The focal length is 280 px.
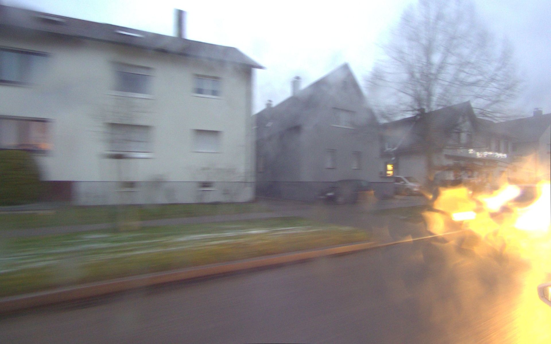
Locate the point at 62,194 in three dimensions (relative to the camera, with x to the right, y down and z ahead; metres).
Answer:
(-9.32, 0.84, 12.26)

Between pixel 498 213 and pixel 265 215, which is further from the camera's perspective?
pixel 265 215

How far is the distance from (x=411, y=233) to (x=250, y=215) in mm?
5161

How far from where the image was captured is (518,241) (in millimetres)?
6507

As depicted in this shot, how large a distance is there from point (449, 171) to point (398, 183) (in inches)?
187

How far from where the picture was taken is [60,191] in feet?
40.2

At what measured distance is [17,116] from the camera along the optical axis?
11.8 m

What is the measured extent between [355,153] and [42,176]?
17621 mm

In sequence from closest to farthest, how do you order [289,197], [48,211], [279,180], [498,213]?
1. [498,213]
2. [48,211]
3. [289,197]
4. [279,180]

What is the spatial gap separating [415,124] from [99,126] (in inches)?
603

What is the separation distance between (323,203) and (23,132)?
46.2 feet

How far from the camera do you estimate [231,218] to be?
9.23 metres

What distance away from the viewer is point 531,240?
262 inches

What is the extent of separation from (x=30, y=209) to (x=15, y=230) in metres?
2.63

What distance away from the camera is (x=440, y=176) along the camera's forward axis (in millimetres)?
25898

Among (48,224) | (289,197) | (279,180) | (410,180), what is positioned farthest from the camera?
(410,180)

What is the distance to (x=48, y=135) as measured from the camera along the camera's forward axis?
12.2 meters

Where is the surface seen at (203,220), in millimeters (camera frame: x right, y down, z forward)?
(-2314, 1394, 8775)

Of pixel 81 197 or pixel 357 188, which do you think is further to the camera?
pixel 357 188

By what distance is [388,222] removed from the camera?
9.49 metres

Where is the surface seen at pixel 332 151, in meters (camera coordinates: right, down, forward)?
(3.74, -1.47, 19.12)

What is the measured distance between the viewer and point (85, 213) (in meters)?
9.98

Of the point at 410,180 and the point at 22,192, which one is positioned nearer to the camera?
the point at 22,192
